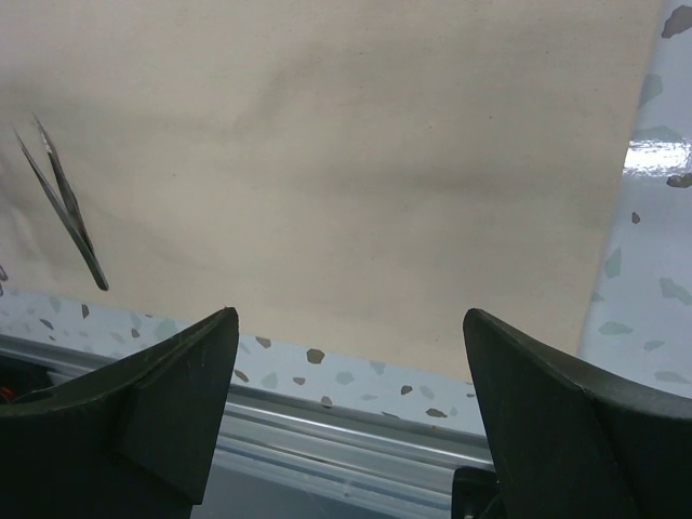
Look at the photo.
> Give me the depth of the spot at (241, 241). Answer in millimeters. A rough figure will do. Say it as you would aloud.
two hundred fifty-five millimetres
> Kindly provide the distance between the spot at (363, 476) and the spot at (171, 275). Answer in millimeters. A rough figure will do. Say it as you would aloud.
two hundred ten millimetres
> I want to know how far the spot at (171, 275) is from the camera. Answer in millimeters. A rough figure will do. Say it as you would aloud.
two hundred ninety-one millimetres
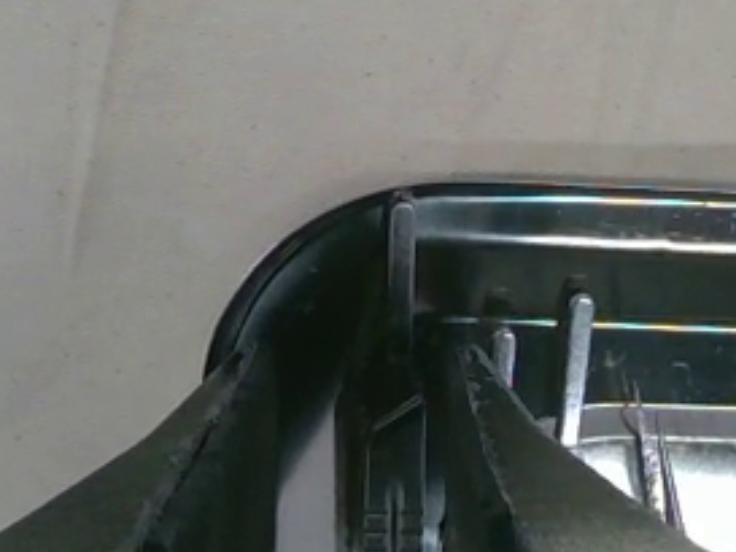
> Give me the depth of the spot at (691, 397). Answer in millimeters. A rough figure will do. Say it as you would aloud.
one hundred fifty-two millimetres
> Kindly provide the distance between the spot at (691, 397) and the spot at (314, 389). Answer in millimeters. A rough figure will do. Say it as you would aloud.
fifty-four millimetres
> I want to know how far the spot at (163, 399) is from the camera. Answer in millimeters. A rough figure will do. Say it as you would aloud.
one hundred fifty-eight millimetres
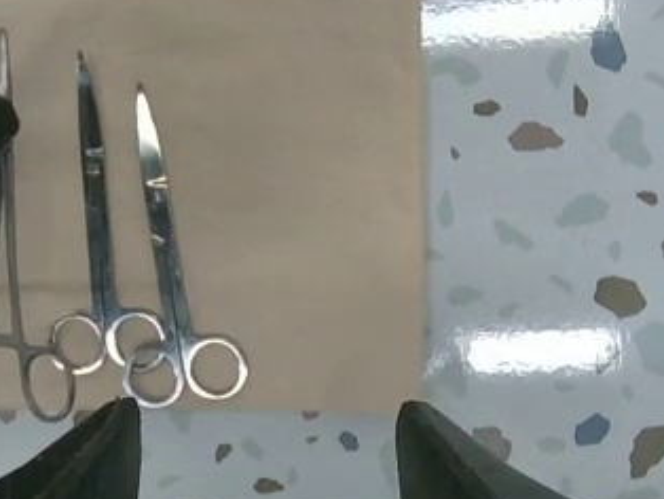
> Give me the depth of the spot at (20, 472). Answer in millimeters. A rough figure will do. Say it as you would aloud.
one hundred three millimetres
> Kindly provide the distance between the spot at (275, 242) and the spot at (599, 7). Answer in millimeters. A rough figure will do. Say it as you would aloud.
one hundred fifty-six millimetres
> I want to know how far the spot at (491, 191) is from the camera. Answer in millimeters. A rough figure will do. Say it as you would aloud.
three hundred forty-five millimetres
